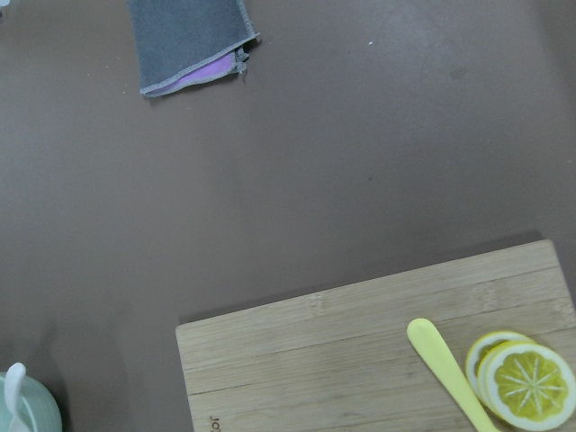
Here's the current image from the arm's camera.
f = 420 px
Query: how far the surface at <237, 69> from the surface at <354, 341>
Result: ~11.0 in.
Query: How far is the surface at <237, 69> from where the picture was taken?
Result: ~16.2 in.
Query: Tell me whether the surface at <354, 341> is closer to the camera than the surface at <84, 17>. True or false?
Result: True.
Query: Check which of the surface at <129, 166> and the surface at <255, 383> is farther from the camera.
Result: The surface at <129, 166>.
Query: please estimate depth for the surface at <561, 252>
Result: ~12.5 in.
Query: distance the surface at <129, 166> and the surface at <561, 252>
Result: ~16.2 in.
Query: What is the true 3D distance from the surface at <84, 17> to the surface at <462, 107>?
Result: ~17.0 in.
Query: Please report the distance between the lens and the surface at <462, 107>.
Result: ~13.7 in.
